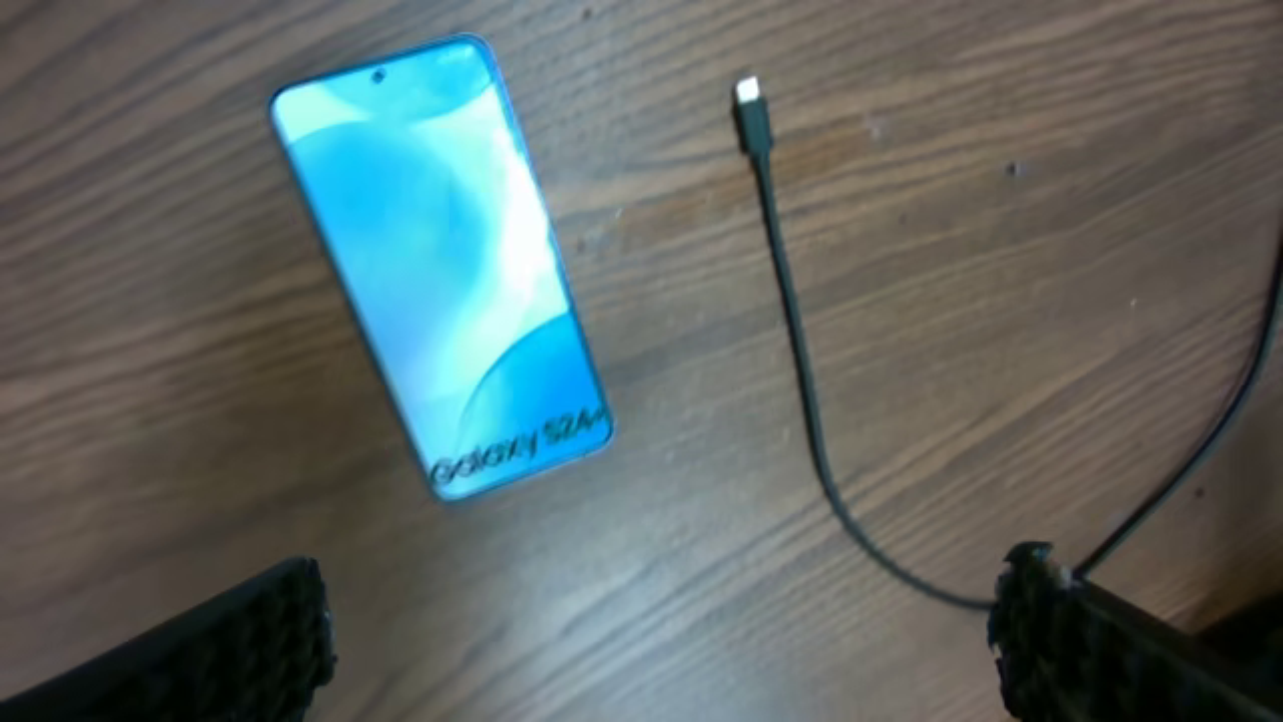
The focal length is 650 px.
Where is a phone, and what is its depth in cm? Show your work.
Pixel: (397, 131)
Opposite edges: (374, 63), (517, 478)
Size in pixels = √((517 - 374)² + (478 - 63)²) = 439 px
Physical size ≈ 15.5 cm
Distance from the camera = focal length · physical size / size in pixels = 650 · 15.5 / 439 = 22.9 cm
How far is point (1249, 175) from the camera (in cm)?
32.9
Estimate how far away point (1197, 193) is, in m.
0.323
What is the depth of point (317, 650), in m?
0.093
